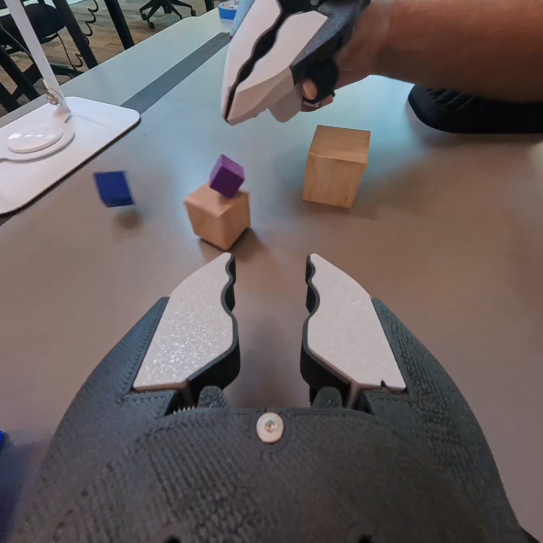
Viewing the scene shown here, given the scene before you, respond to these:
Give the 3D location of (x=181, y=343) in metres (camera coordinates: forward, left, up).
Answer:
(0.073, 0.029, -0.023)

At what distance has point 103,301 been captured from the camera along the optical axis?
0.186m

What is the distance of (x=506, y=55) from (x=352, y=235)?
25.1 centimetres

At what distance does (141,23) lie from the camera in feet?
9.315

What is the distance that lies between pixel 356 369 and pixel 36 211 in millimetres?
337

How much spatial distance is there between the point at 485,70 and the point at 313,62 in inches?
8.84

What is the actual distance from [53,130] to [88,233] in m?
0.197

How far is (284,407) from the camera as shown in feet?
0.482

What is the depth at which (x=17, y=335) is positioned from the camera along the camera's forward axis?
17.3 cm

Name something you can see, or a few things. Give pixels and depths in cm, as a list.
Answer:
- cubes [227,176]: 16.8 cm
- bare bench [411,279]: 19.1 cm

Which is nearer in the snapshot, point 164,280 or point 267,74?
point 267,74

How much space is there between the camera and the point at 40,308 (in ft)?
0.605

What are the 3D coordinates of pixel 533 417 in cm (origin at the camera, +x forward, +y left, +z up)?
(14.1, -16.2, -9.0)

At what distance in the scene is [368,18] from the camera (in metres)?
0.199

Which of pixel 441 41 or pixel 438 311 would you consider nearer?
pixel 438 311

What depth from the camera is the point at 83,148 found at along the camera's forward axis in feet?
0.952

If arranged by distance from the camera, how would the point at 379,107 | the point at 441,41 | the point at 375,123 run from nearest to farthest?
the point at 441,41, the point at 375,123, the point at 379,107

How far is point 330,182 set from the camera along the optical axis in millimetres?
217
